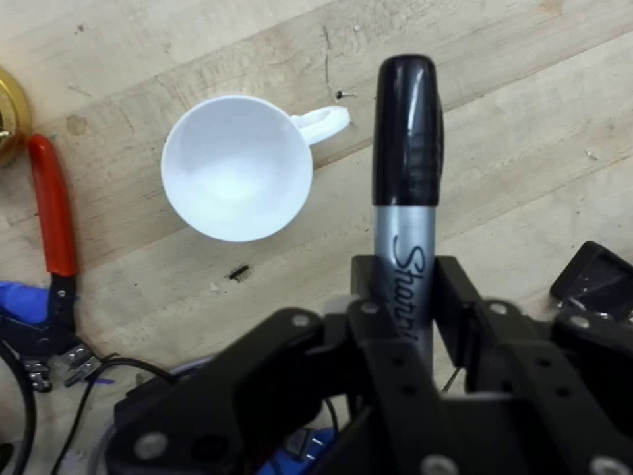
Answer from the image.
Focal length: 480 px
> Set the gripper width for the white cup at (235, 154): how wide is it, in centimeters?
About 7.2 centimeters.
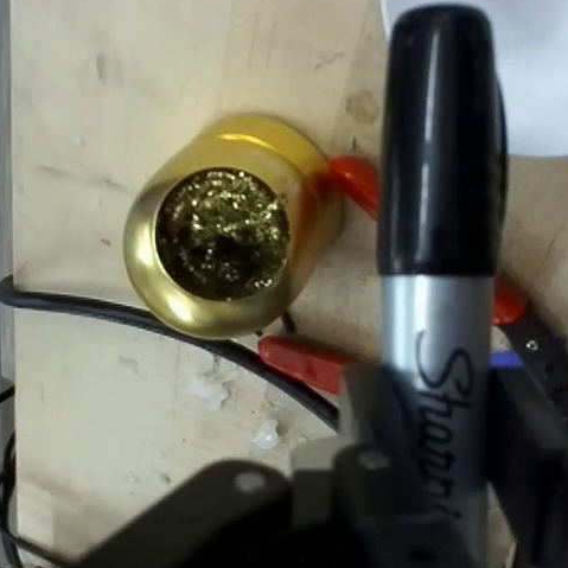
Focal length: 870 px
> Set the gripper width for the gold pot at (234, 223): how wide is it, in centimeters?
About 8.4 centimeters.
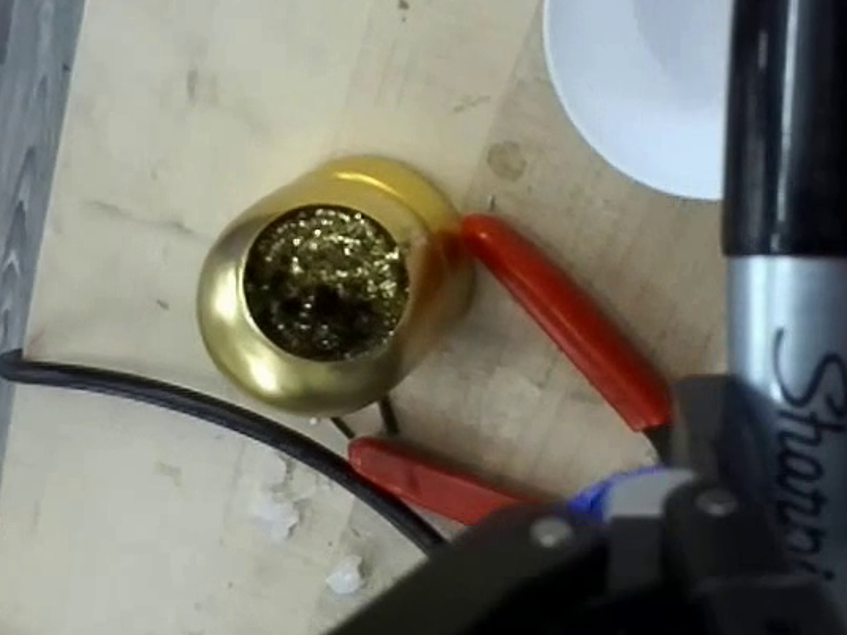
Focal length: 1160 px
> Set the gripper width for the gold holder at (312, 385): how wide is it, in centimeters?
About 8.4 centimeters.
